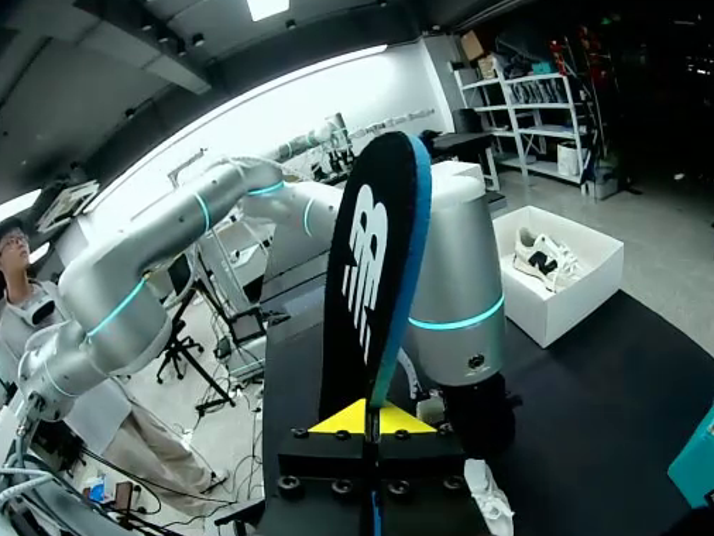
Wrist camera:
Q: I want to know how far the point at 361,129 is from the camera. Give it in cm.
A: approx. 363.6 cm
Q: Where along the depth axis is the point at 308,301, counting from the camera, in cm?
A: approx. 129.0 cm
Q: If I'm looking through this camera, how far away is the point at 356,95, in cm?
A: approx. 409.3 cm
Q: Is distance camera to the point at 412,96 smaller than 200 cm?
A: nope
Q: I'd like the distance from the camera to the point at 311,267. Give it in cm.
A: approx. 139.7 cm
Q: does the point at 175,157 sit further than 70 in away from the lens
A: yep
